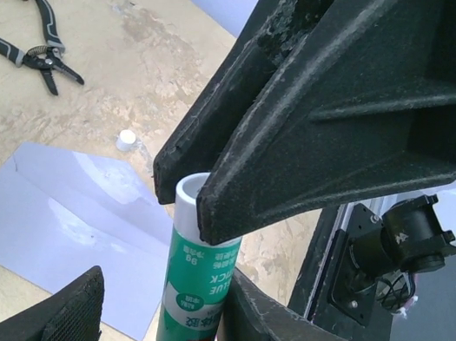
Centering the tool tip on the envelope at pixel (63, 215) calls for a sideways translation of 12.1 cm to the left.
The gripper's remaining advance to be level with the envelope at pixel (63, 215) is 18.1 cm.
Along where the gripper points, the separation between its tips and the pliers at pixel (43, 56) is 38.1 cm.
I need to move sideways to line up with the glue stick at pixel (200, 270), and the move is 1.2 cm to the right.
With respect to the fingers, the pliers at pixel (43, 56) is located on the left.
